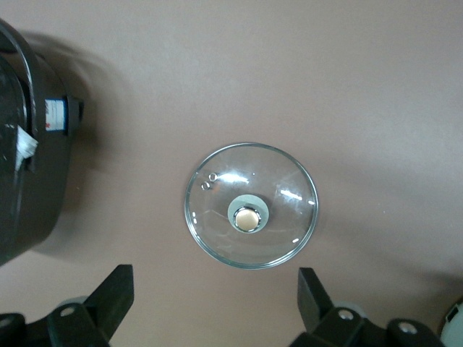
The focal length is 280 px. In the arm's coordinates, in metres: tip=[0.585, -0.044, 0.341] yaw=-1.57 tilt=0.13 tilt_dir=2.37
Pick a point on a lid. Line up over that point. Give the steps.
Lid: pixel (251, 200)
Going straight down, the gripper lands at: (245, 176)
Offset right in the image ≈ 0.011 m
Offset up in the image ≈ -0.037 m
Image right, in the arm's axes = (cos(yaw), sin(yaw)) = (cos(-1.57), sin(-1.57)) = (0.001, -1.000)
Image up, in the arm's axes = (-sin(yaw), cos(yaw)) = (1.000, 0.001)
Move = offset right × image right + offset up × image up = 0.011 × (0.001, -1.000) + (-0.037) × (1.000, 0.001) = (-0.037, -0.011) m
Target = tip + move = (0.585, -0.044) + (-0.037, -0.011) = (0.548, -0.055) m
Distance to move = √((-0.037)² + (-0.011)²) = 0.039 m
Lined up before moving (within 0.02 m)? 0.039 ≥ 0.02, so no
